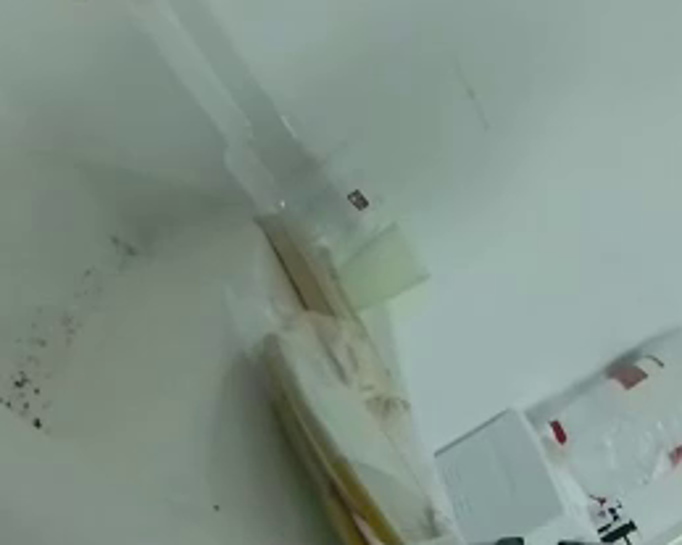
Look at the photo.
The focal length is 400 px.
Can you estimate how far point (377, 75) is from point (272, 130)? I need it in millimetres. 137mm.
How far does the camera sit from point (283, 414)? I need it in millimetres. 261mm.
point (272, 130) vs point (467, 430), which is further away Point (467, 430).
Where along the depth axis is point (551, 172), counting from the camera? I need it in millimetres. 522mm.
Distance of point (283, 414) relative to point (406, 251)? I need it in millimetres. 260mm.
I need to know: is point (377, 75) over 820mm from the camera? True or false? False.
